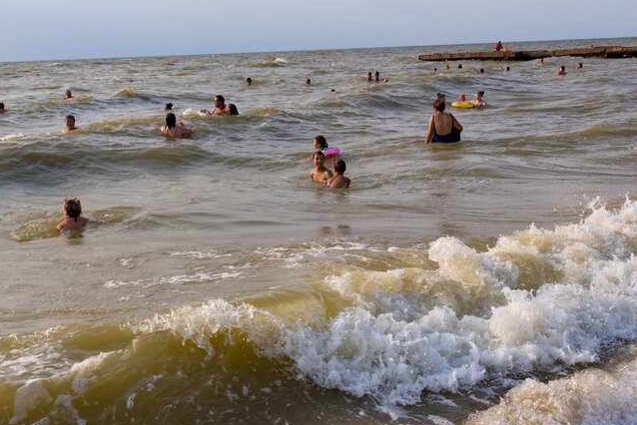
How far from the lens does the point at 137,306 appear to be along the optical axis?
5592 mm

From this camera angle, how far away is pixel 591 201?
31.5ft

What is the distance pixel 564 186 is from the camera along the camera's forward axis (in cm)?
1104

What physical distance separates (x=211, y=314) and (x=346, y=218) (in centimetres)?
443

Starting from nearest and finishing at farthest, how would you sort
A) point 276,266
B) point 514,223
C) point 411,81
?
point 276,266 < point 514,223 < point 411,81

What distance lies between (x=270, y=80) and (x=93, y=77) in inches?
601

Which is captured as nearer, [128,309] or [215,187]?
[128,309]

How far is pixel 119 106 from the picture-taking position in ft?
92.6

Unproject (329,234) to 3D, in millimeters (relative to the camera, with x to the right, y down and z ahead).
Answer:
(119, 247, 8112)

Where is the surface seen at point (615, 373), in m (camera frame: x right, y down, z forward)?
(1.86, 1.01, 4.65)

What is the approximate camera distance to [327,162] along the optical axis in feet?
44.6

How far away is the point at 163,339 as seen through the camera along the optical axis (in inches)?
182

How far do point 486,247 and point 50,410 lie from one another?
4615mm

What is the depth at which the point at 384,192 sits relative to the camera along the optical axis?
1119 cm

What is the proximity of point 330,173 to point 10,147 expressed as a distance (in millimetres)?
7234

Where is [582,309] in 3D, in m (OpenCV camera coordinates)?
(1.97, 0.72, 5.48)

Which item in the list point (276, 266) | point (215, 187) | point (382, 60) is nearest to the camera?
point (276, 266)

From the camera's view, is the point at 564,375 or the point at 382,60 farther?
the point at 382,60

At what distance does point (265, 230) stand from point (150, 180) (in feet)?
17.0

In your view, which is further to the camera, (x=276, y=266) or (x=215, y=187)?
(x=215, y=187)

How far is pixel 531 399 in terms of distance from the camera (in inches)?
167

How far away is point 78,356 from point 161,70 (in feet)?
200

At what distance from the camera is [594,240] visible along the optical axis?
6889mm
